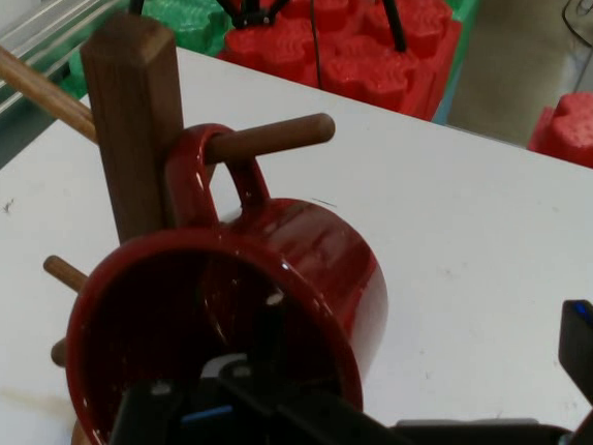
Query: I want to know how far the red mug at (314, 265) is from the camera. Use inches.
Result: It's 7.4 inches away.
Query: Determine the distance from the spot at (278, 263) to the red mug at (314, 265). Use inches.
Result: 0.6 inches
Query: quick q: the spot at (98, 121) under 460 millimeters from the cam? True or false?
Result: True
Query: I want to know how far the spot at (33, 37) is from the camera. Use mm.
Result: Maybe 790 millimeters.
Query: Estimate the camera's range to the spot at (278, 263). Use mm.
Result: Its depth is about 177 millimeters.
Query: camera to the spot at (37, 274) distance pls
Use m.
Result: That's 0.525 meters.
